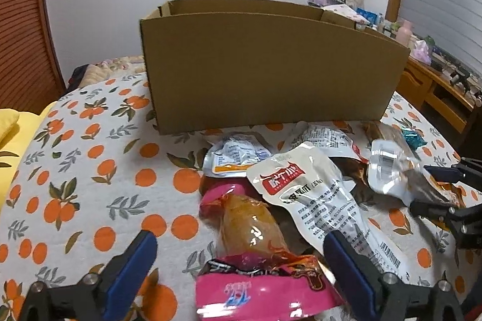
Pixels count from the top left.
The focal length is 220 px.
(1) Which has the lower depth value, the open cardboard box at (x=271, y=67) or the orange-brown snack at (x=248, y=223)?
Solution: the orange-brown snack
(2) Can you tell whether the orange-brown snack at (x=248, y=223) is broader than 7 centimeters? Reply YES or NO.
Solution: NO
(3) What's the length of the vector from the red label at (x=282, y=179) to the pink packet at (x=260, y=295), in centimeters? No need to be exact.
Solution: approximately 9 centimeters
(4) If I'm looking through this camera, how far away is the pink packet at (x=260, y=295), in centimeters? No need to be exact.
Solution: approximately 9 centimeters
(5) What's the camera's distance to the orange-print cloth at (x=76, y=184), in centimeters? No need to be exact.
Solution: approximately 16 centimeters
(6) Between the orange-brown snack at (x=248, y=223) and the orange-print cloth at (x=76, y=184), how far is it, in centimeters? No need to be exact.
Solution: approximately 17 centimeters
